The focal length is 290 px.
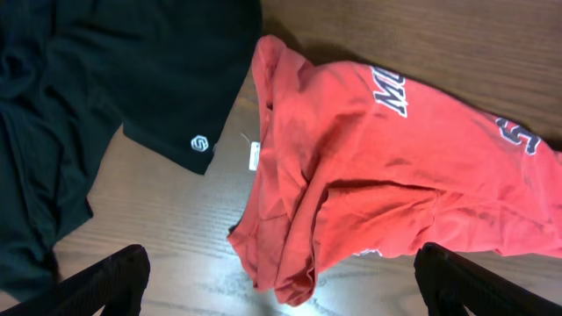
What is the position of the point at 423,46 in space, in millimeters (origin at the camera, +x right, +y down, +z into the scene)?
(161, -128, 325)

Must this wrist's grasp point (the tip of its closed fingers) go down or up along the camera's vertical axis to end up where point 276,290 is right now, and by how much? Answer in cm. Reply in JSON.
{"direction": "down", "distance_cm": 11.3}

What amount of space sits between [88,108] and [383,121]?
0.31 m

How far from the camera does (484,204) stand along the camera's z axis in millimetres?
318

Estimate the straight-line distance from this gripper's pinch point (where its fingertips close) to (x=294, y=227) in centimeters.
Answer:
21.0

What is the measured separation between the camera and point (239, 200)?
1.105 feet

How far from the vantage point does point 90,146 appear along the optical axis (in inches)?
12.24

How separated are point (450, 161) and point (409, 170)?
0.161 feet

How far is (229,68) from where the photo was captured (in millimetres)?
314

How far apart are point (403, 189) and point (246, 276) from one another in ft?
0.69

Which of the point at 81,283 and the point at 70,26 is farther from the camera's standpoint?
the point at 70,26

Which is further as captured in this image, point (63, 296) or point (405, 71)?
point (405, 71)

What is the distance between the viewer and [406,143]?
0.31 m

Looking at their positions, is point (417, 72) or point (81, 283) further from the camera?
point (417, 72)

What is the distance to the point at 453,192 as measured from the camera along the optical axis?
0.31 m

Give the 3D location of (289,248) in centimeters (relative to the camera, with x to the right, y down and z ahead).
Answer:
(0.6, 9.7, 30.5)

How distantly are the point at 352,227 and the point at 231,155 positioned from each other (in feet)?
0.52

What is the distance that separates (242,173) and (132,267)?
0.25 meters

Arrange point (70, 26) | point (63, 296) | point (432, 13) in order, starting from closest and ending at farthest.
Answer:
point (63, 296), point (70, 26), point (432, 13)

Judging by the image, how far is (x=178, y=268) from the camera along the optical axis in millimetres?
343

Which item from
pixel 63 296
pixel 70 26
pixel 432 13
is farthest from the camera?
pixel 432 13

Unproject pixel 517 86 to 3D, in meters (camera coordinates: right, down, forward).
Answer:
(0.278, -0.085, 0.335)

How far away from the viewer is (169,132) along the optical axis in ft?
1.03

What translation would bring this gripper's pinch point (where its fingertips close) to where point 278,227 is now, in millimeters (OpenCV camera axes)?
(-4, 42, 216)

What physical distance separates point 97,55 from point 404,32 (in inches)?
13.08

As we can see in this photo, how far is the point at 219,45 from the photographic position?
0.31 metres

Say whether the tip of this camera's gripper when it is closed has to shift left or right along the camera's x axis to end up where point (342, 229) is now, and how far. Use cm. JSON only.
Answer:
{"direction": "right", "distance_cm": 6.4}
